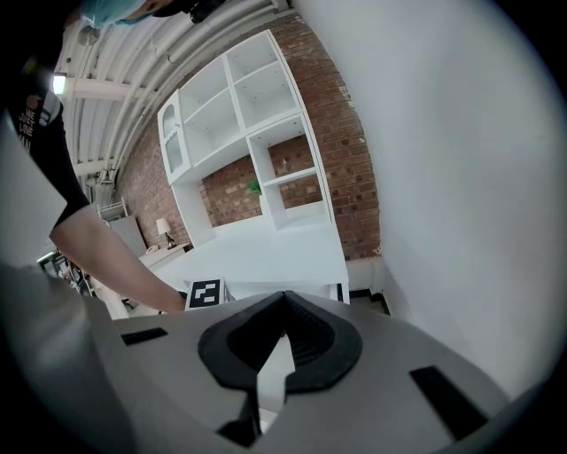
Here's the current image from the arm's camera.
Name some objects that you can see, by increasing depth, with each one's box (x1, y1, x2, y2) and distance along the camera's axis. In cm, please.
- white desk with hutch: [156, 31, 349, 302]; 37.7 cm
- green plant: [247, 179, 261, 194]; 78.5 cm
- white table lamp: [157, 218, 176, 249]; 129.5 cm

